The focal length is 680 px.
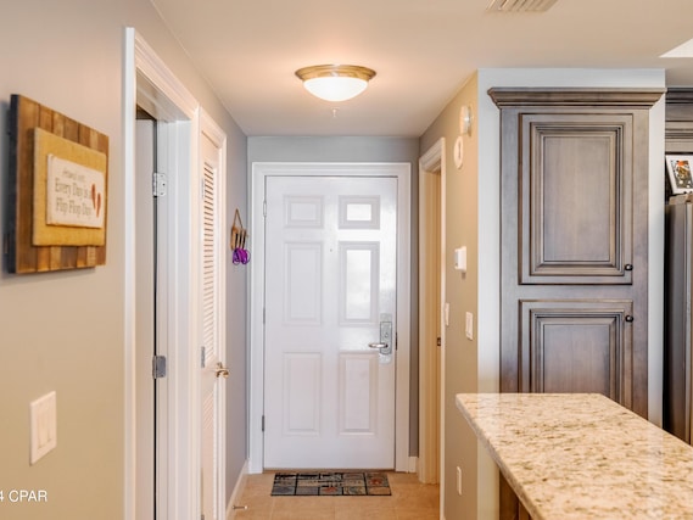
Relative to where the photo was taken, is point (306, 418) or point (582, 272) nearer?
point (582, 272)

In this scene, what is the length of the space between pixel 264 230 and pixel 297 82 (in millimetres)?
1640

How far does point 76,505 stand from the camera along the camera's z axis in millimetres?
1475

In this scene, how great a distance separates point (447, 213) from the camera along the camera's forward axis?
3.54 metres

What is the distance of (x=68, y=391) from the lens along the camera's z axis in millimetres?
1424

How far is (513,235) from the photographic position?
2.81 m

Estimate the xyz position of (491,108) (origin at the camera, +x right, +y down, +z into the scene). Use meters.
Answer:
(0.60, -0.63, 2.81)

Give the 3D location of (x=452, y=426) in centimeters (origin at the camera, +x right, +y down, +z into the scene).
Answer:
(53, 83, 337)

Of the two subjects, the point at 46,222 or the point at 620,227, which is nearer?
the point at 46,222

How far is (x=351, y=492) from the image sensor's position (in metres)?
4.21

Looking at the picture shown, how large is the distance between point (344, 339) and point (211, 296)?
1481mm

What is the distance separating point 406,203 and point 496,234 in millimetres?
1734

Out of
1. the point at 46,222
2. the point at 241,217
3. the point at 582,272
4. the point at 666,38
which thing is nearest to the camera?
the point at 46,222

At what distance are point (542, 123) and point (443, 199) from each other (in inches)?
35.0

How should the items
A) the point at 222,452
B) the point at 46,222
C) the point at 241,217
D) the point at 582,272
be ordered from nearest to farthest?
1. the point at 46,222
2. the point at 582,272
3. the point at 222,452
4. the point at 241,217

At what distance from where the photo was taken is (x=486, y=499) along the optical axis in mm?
2814

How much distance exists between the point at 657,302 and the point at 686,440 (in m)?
0.57

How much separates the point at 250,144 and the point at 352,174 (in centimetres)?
71

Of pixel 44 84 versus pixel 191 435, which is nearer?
pixel 44 84

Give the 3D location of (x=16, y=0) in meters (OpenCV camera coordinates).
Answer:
(-0.57, -0.45, 1.17)

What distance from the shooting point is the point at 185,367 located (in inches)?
106

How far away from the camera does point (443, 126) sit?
3.61 m

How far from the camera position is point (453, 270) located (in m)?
3.42
